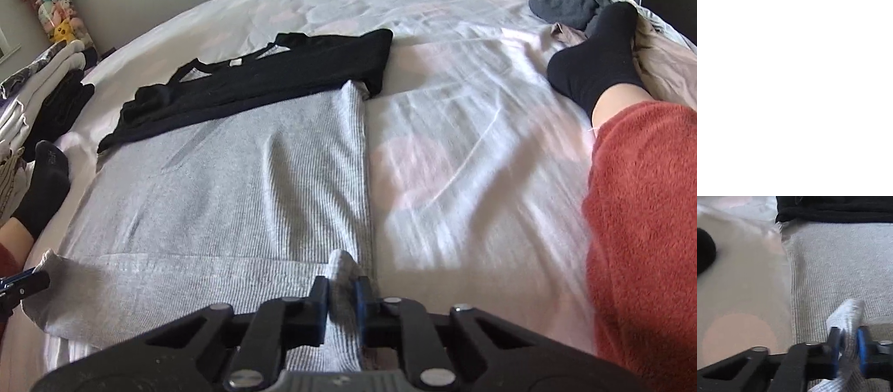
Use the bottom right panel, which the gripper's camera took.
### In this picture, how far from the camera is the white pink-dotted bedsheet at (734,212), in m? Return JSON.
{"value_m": 0.394}

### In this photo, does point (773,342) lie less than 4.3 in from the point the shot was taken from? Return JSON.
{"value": false}

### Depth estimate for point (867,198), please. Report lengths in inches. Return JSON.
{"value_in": 15.2}

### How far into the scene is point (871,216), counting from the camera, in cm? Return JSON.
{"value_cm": 33.7}

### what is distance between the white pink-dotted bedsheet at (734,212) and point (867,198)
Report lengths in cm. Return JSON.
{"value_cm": 23.1}

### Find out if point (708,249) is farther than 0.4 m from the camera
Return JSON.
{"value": false}

